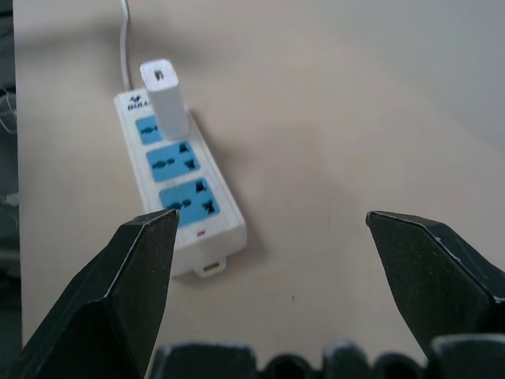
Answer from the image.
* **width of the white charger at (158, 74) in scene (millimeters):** 21
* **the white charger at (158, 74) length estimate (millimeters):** 56
